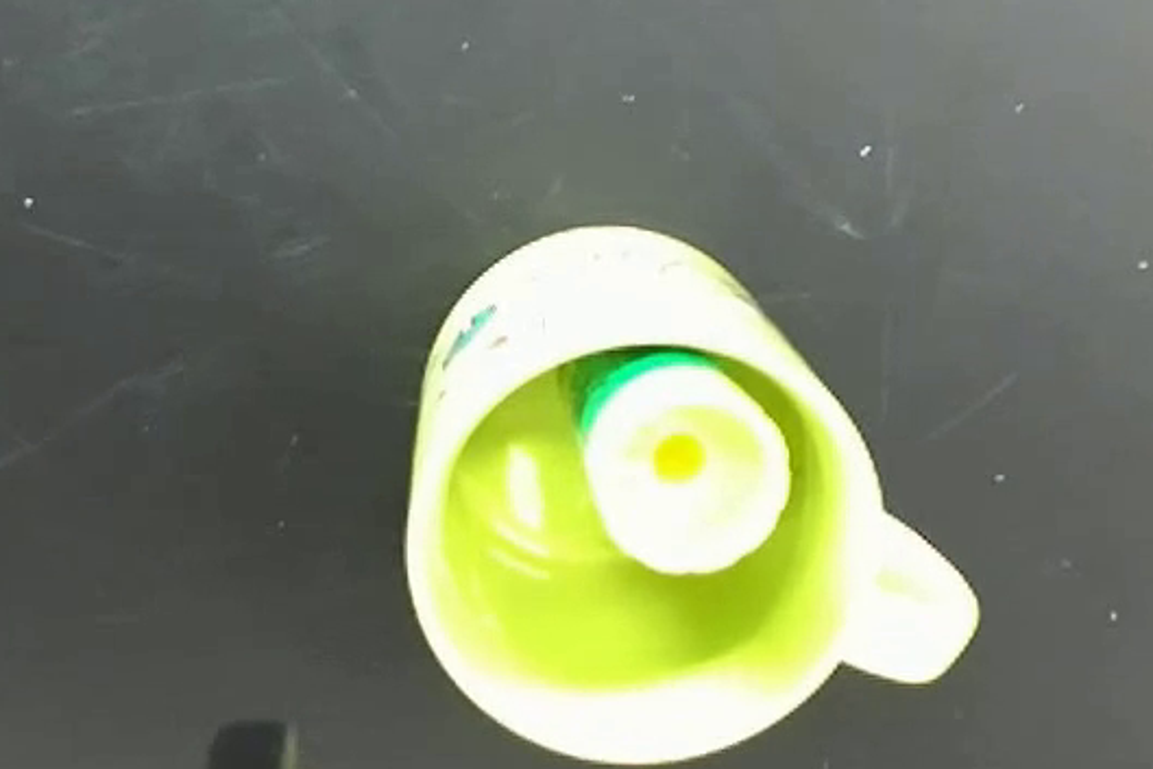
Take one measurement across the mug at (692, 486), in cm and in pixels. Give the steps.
Actual size: about 8.5 cm
Edges: (441, 664), (829, 390)
Size in the image = sqrt((829 - 441)^2 + (664 - 390)^2) = 475 px
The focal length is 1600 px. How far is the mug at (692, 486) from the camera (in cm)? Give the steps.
Depth = focal length * actual size / size in the image = 1600 * 8.5 / 475 = 28.6 cm
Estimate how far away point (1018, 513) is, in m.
0.388
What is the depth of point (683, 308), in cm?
28.2
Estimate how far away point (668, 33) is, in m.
0.344
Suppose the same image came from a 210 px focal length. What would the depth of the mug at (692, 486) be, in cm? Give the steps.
Depth = focal length * actual size / size in the image = 210 * 8.5 / 475 = 3.8 cm
